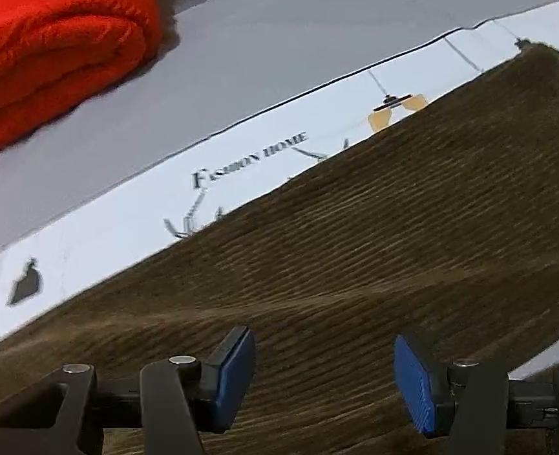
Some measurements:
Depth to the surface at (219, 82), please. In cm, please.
The depth is 63.8 cm.
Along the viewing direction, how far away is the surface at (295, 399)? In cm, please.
Around 29.5 cm.
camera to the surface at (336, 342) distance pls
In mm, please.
Its depth is about 305 mm.
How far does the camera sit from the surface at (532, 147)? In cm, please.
Estimated at 35.9 cm.
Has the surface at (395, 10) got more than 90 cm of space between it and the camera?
No.
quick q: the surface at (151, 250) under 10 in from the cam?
No.
